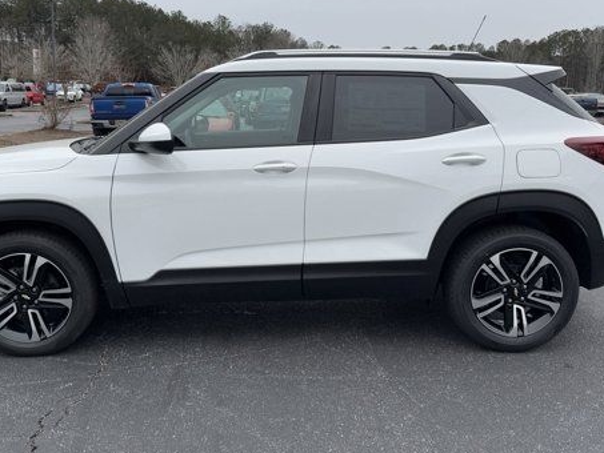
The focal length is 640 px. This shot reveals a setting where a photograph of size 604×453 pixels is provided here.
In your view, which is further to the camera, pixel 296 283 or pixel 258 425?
pixel 296 283

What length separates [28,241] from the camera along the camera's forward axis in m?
3.64

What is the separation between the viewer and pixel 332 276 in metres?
3.82

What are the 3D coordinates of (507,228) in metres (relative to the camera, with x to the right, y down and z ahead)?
(1.25, 0.01, 3.96)

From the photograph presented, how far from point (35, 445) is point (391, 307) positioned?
8.92ft

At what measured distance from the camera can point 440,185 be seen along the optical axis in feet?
12.4

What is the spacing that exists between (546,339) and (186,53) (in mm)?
58069

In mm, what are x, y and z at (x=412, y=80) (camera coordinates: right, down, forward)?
(671, -888, 3899)

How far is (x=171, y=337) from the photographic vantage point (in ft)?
13.7

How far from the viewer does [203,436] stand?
306cm

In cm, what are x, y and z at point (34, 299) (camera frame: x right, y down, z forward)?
(-160, 43, 377)

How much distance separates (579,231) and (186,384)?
2.50m

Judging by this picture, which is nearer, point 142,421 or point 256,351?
point 142,421

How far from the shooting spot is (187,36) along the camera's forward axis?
7665cm

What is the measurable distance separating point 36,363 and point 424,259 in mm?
2405

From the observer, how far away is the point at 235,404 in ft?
11.0

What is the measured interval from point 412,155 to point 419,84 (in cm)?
47

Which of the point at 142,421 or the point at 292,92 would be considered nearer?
the point at 142,421

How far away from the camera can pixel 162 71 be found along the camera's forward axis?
5717cm

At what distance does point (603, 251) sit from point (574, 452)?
4.69ft

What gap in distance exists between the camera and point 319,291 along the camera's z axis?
12.7 feet
